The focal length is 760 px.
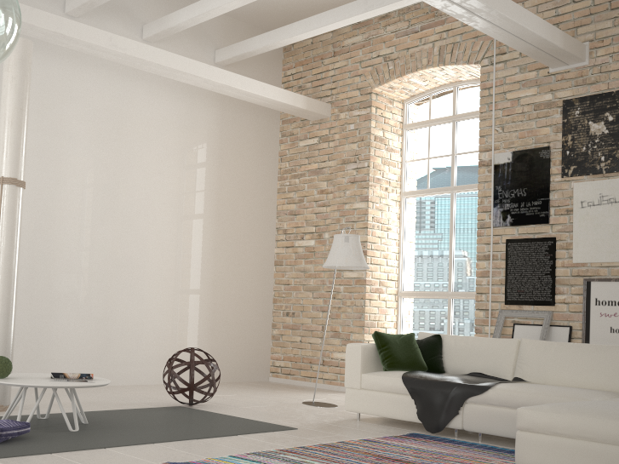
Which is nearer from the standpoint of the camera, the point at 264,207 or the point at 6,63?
the point at 6,63

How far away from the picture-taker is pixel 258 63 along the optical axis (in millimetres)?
10409

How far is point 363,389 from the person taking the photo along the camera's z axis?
21.9 ft

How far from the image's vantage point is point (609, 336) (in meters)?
7.49

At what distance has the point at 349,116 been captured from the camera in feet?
32.4

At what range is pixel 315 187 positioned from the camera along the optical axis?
33.2 feet

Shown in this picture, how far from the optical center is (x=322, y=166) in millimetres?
10065

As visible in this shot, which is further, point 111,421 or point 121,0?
point 121,0

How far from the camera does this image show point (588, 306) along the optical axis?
25.1ft

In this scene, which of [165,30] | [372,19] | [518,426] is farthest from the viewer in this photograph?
[372,19]

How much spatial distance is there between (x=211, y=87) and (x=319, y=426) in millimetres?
4339

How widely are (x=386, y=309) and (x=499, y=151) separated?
7.93ft

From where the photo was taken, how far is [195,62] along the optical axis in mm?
8373

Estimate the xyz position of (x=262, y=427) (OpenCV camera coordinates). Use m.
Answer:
(-0.36, 1.52, 5.84)

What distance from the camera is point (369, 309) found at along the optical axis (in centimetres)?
942

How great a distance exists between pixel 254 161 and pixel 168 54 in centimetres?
249

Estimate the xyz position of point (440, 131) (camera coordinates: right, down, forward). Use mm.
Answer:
(1589, -1234, 9787)

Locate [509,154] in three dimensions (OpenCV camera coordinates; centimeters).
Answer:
(205, -80, 835)

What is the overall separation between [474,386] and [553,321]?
7.28ft

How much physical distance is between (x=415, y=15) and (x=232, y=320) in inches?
171

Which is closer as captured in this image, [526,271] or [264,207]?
[526,271]

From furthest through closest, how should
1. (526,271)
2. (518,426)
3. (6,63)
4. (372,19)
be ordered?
(372,19), (526,271), (6,63), (518,426)

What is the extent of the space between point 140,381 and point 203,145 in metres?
3.08
